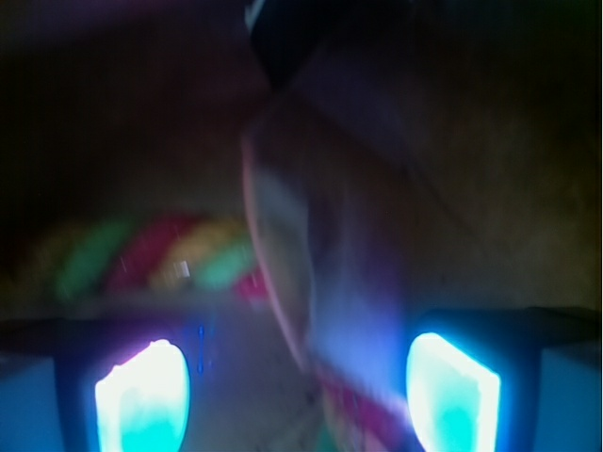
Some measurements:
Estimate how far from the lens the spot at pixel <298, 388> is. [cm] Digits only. 7.6
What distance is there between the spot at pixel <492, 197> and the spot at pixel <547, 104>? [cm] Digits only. 3.0
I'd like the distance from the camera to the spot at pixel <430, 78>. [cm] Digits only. 7.3
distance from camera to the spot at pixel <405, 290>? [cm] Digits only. 7.5
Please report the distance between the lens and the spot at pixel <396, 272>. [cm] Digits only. 7.4
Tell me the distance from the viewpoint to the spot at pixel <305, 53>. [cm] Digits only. 7.2
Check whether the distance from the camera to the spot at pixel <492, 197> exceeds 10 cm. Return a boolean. False
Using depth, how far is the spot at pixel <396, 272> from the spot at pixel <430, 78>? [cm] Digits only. 4.8
